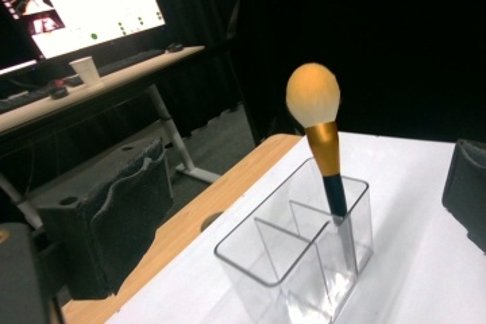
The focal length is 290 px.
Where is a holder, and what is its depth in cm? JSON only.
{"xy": [281, 243], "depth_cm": 22.3}
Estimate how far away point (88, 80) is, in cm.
106.4
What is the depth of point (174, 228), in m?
0.42
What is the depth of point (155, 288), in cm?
31.6
